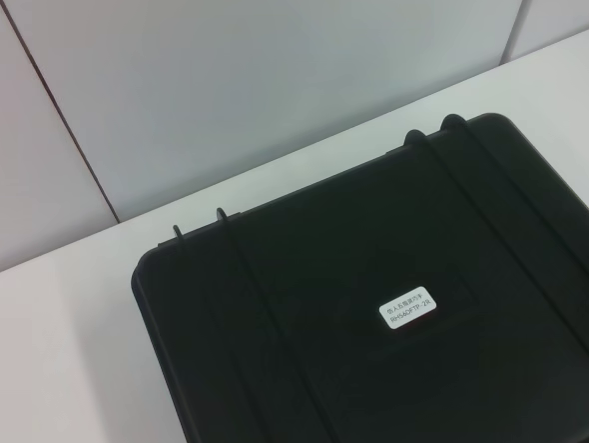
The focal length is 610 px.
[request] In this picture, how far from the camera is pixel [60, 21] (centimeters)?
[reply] 35.9cm
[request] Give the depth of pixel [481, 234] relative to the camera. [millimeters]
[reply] 353mm
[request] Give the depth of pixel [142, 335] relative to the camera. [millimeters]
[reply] 440mm
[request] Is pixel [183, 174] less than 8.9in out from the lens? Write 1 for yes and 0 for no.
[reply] 0
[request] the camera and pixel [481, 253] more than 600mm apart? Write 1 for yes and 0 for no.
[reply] 0
